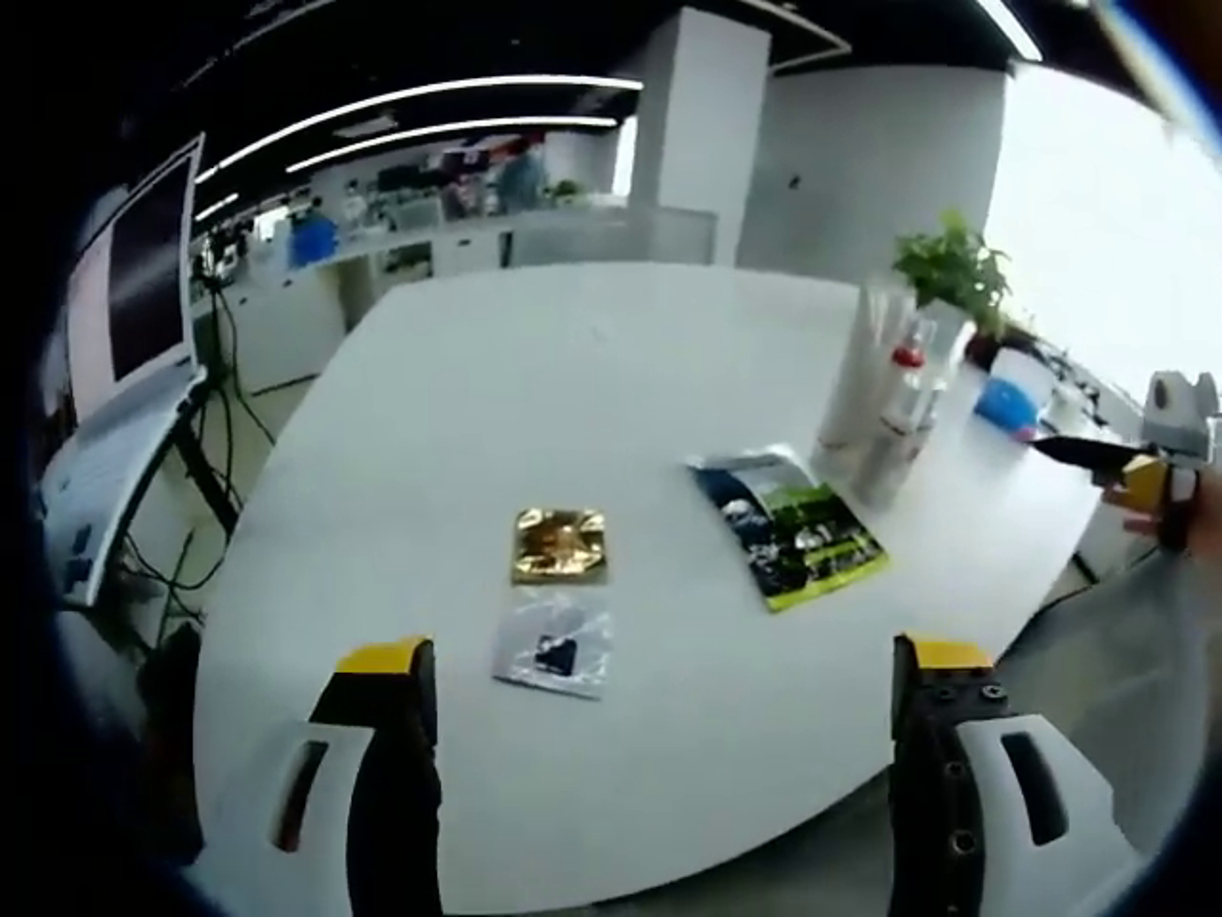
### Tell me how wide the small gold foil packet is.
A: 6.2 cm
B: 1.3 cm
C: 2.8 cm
A

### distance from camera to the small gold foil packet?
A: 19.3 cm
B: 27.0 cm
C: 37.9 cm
B

